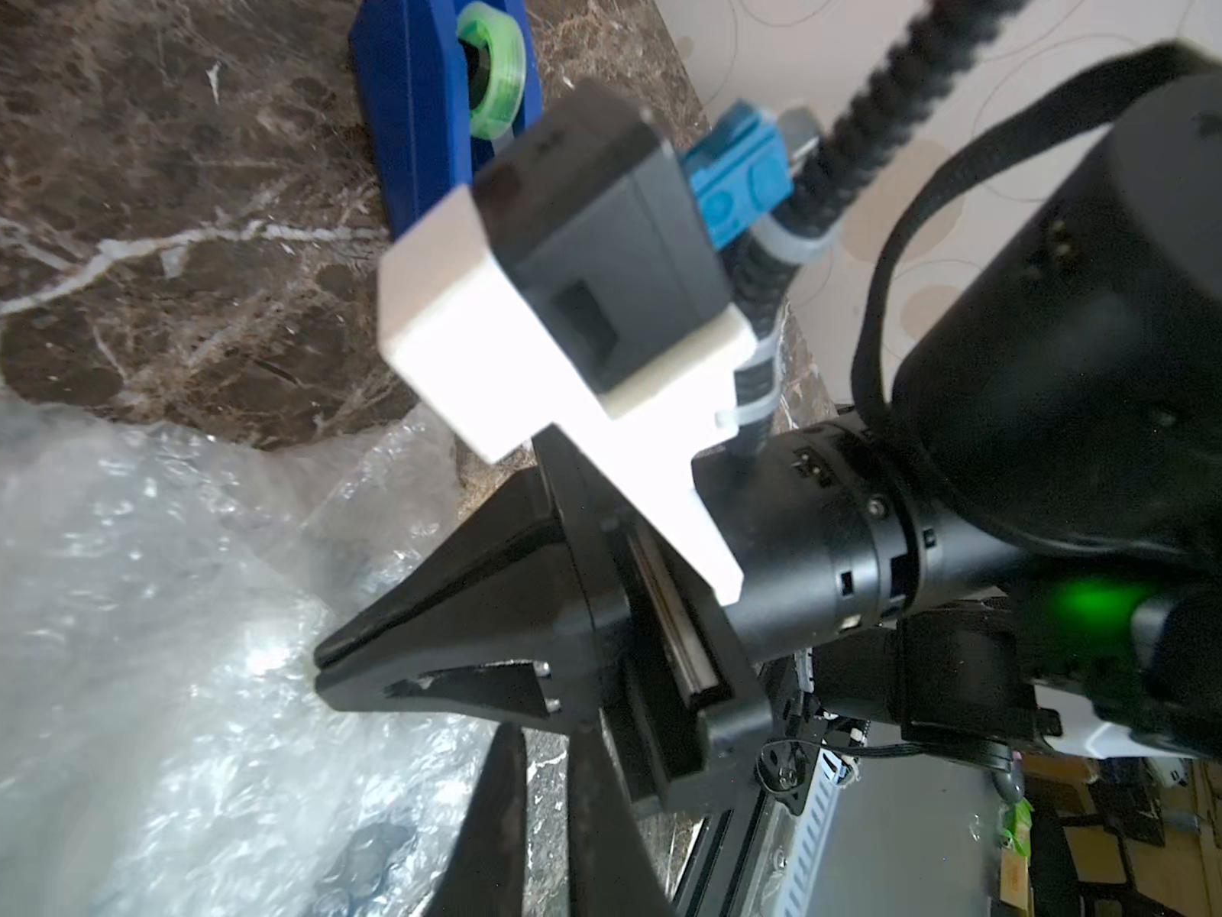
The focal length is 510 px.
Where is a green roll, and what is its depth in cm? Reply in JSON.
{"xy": [491, 72], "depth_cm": 21.0}
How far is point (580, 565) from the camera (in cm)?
11.9
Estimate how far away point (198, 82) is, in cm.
20.6
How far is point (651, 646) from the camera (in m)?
0.12
